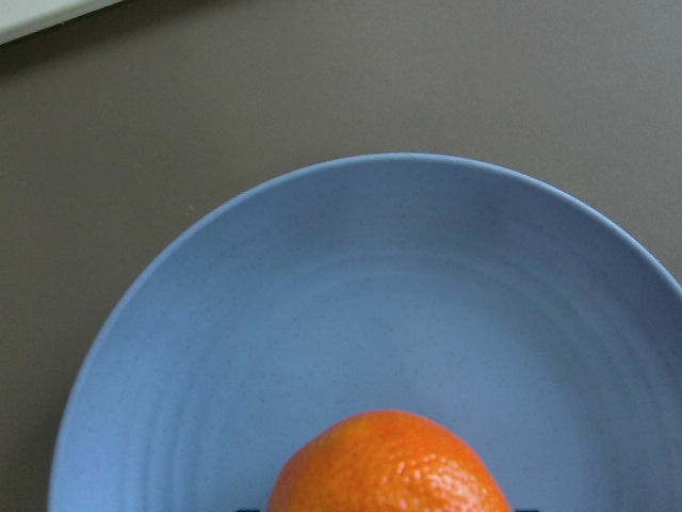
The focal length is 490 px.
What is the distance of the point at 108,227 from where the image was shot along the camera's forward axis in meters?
0.197

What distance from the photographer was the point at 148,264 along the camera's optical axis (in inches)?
7.66

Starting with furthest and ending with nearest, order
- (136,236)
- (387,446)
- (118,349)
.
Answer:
(136,236)
(118,349)
(387,446)

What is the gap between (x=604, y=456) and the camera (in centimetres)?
17.7

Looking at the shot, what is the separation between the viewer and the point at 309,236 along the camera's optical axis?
181 millimetres

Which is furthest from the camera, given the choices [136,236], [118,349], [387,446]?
[136,236]

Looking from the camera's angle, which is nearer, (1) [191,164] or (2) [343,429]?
(2) [343,429]

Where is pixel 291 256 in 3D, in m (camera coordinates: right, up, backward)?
(-0.019, -0.001, -0.183)

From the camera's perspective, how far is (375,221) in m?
0.182

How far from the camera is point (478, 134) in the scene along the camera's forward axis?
20.1cm

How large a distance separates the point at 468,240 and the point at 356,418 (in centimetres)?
7.8

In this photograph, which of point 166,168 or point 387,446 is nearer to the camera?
point 387,446

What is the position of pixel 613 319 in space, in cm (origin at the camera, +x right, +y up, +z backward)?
(9.7, -2.3, -17.6)

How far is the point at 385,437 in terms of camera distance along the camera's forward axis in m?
0.138

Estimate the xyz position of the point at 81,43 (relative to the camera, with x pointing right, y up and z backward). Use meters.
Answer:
(-0.110, 0.089, -0.207)

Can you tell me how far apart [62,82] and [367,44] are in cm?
12.8

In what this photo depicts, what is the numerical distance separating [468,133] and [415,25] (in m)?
0.052

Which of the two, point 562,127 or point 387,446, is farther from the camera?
point 562,127

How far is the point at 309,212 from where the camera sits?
17.6cm

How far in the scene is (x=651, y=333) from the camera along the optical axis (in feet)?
0.558

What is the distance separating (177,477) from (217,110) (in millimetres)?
142

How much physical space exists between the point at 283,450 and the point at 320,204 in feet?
0.302

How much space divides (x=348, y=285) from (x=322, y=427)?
0.177 feet
